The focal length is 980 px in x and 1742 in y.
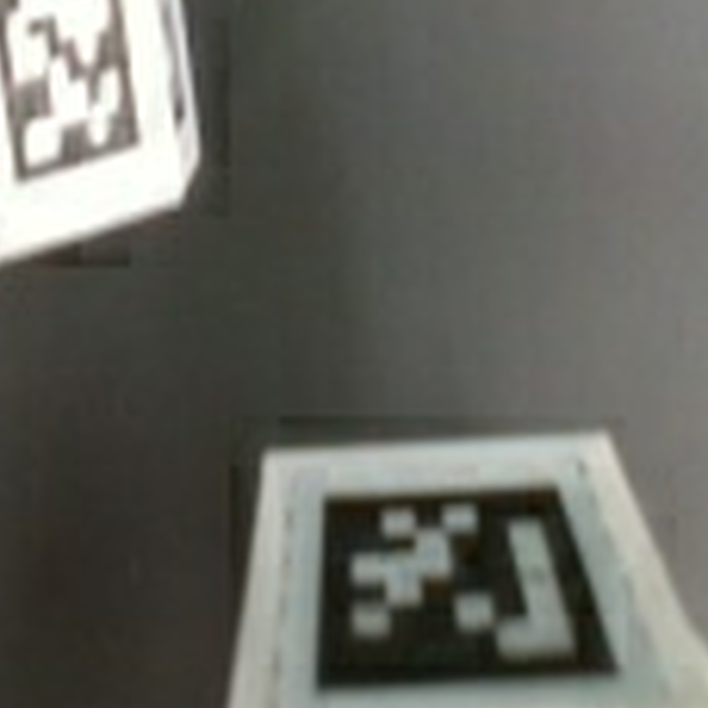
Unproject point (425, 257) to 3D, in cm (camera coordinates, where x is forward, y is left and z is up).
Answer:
(19.3, -1.4, 1.1)

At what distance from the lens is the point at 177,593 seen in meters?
0.199

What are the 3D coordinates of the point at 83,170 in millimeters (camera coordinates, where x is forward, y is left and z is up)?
(158, 43, 16)

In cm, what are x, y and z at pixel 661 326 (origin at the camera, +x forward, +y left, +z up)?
(19.8, -6.3, 0.3)

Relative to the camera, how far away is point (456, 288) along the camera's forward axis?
19.4 cm

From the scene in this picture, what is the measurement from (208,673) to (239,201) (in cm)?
5.5

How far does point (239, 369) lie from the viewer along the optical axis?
194mm

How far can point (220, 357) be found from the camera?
7.60 inches

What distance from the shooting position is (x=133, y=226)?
0.619 ft

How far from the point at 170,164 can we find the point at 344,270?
0.045 metres

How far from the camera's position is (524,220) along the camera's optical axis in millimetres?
193

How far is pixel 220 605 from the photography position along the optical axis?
0.199 m

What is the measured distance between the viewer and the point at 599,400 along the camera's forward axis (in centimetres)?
19.9

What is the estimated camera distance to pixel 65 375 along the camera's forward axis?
0.192 meters

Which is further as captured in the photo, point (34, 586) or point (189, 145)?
point (34, 586)

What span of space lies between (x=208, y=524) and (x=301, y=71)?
0.054 m

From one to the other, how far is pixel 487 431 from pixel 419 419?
0.014 m

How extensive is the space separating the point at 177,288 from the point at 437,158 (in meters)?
0.053

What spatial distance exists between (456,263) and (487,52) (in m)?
0.024
